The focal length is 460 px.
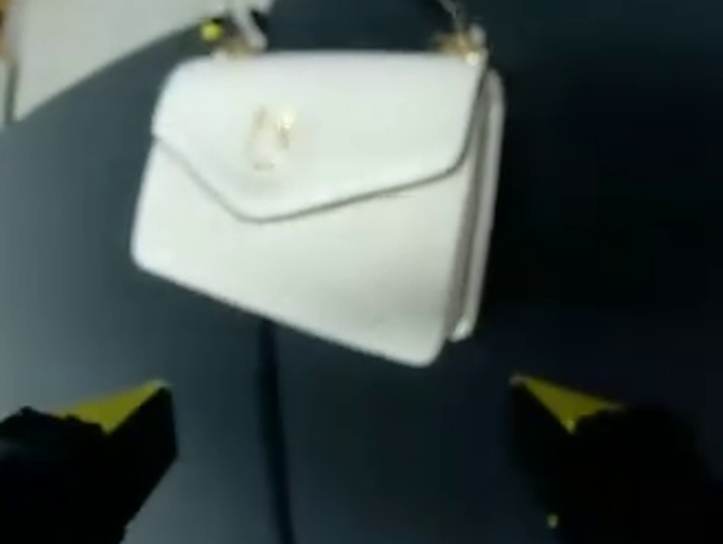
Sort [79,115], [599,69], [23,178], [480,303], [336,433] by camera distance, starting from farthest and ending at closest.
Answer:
[23,178] → [79,115] → [336,433] → [480,303] → [599,69]

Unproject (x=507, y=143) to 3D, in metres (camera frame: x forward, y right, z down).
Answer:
(0.218, 0.073, -0.062)

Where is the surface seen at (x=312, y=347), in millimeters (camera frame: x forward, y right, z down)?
(288, -30, 47)

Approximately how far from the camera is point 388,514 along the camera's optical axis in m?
0.28

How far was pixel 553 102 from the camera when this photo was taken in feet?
0.67

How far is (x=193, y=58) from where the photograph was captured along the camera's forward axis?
0.31 meters

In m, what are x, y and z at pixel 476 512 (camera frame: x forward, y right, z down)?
(0.247, 0.069, 0.144)

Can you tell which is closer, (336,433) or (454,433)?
(454,433)

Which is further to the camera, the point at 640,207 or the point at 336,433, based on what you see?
the point at 336,433

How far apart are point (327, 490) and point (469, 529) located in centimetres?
10.0

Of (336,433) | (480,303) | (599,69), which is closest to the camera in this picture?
(599,69)

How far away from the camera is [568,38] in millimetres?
193

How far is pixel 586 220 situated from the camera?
20.4 cm

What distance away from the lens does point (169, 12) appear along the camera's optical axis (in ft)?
4.70

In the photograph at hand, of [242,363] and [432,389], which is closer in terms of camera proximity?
[432,389]

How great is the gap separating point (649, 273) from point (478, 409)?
0.371 feet

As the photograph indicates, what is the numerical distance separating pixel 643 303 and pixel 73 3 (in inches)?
104.69

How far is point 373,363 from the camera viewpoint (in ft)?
0.88

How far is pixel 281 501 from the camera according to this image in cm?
31.9

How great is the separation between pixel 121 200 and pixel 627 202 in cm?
38.5

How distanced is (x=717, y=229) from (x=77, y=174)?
1.732 ft

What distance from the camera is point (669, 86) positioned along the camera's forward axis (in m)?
0.17
